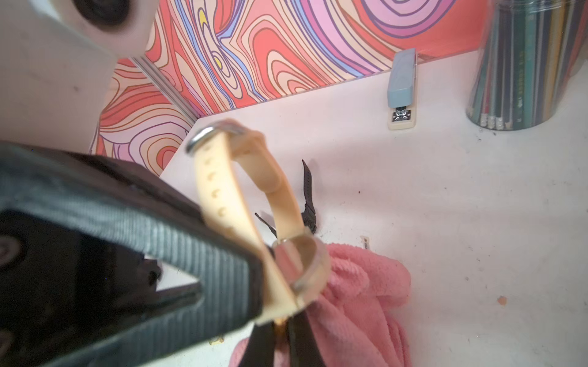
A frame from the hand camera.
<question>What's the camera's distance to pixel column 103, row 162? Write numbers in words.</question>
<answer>Eighty-three millimetres.</answer>
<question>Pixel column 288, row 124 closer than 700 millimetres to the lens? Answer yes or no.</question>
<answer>Yes.</answer>
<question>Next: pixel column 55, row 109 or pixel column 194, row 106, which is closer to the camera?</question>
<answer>Pixel column 55, row 109.</answer>
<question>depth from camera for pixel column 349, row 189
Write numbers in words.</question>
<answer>Three hundred twenty-six millimetres.</answer>
